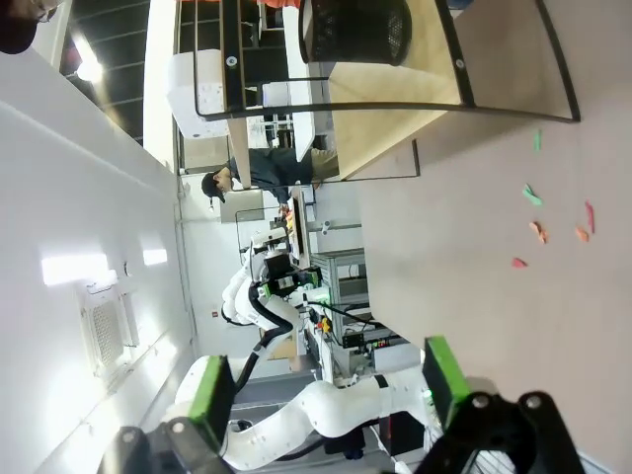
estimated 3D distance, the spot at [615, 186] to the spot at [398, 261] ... 60 centimetres
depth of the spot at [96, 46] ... 458 centimetres
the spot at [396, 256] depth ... 85 centimetres
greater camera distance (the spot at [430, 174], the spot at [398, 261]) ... the spot at [398, 261]
